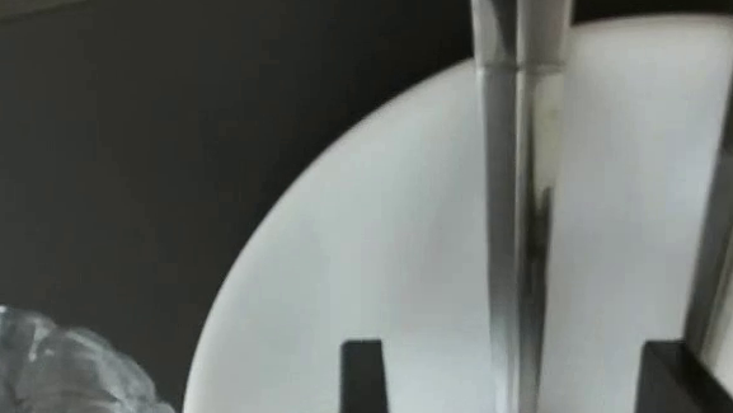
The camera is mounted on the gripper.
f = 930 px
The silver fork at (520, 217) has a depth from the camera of 15.9 centimeters.
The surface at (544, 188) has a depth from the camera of 15.8 centimeters.
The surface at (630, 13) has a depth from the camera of 17.3 centimeters.
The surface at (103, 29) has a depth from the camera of 17.5 centimeters.
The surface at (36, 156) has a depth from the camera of 18.1 centimeters.
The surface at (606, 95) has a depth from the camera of 15.7 centimeters.
